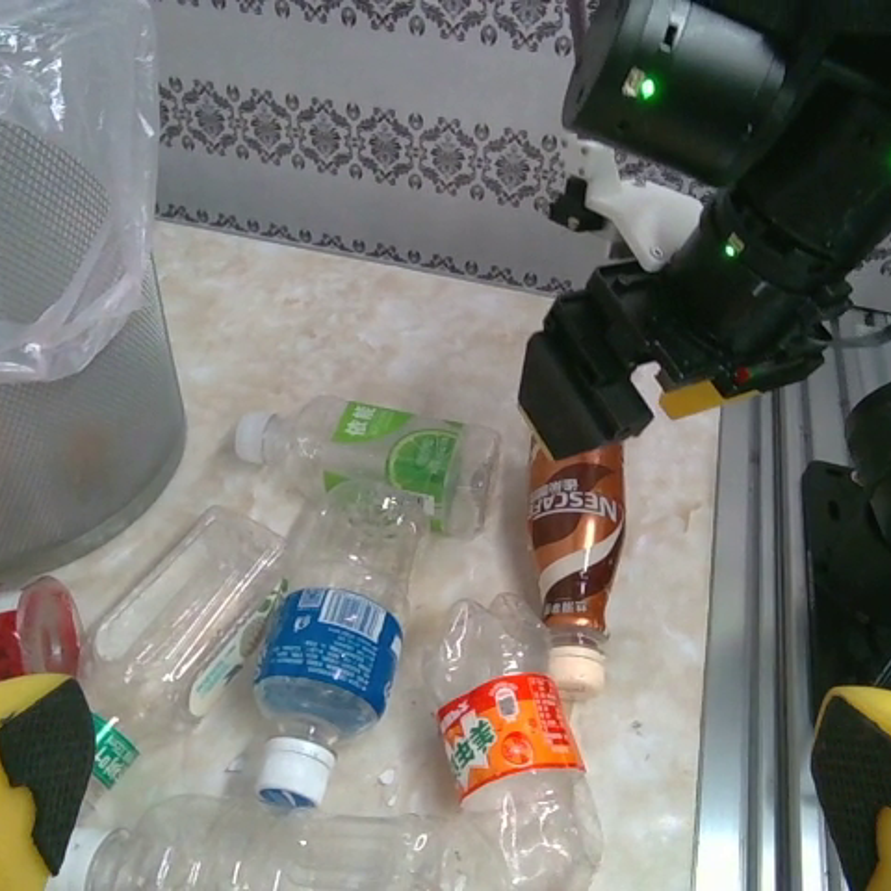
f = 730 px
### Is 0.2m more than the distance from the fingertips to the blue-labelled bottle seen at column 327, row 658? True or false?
False.

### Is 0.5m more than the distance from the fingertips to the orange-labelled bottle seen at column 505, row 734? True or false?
True.

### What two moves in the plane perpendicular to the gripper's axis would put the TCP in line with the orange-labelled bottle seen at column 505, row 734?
Right 0.023m; down 0.171m.

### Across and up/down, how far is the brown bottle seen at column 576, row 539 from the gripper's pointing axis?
Right 0.066m; down 0.140m.

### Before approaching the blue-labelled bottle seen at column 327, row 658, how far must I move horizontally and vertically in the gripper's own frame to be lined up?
Left 0.055m; down 0.152m.

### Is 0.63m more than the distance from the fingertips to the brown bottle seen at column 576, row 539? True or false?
True.

